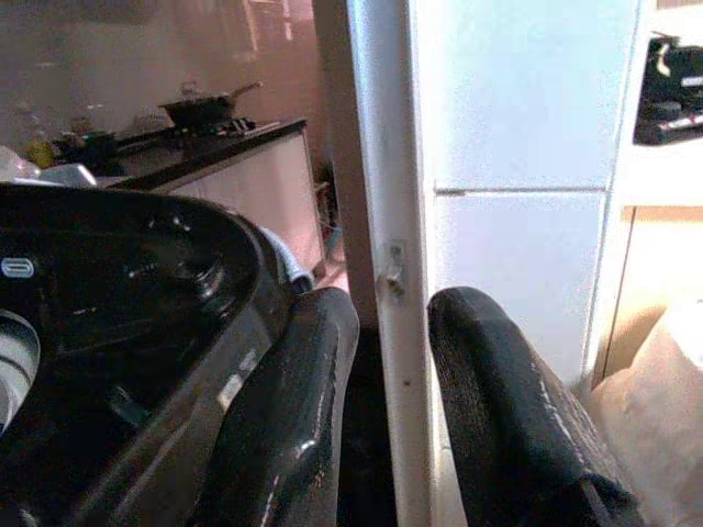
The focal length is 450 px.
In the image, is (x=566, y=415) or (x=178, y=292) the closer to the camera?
(x=566, y=415)

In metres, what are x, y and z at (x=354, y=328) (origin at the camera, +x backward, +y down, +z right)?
(-0.092, 0.013, 0.000)

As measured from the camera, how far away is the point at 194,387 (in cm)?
17.7

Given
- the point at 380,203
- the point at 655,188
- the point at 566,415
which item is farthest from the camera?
the point at 655,188

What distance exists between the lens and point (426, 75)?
0.280 metres

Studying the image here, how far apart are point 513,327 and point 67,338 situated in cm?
26.6

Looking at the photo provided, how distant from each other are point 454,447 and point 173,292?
8.06 inches

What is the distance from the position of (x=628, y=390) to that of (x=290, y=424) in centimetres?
37.8

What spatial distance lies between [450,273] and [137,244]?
0.723ft

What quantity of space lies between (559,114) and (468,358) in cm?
24.9

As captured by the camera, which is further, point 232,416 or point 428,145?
point 428,145

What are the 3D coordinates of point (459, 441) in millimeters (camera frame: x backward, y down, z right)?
(-77, 31, 18)

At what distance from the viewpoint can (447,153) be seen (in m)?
0.301

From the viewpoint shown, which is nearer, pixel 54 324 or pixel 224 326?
pixel 224 326

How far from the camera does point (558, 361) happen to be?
0.353 m

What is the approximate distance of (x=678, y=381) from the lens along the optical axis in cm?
30.4

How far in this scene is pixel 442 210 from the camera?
1.051 ft

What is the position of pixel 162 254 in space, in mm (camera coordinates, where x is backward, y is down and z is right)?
(-263, -7, -115)

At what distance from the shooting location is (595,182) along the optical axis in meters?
0.284

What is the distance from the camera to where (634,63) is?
25.0 cm

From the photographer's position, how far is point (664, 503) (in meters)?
0.290

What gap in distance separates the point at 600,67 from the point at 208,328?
10.45 inches

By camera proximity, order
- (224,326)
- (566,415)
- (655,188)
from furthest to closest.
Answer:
(655,188)
(224,326)
(566,415)
